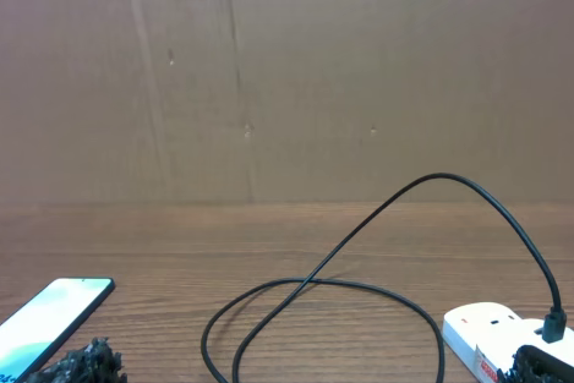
Distance from the end of the fingers to the phone, please. (in millimeters) Return JSON. Answer: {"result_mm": 389}
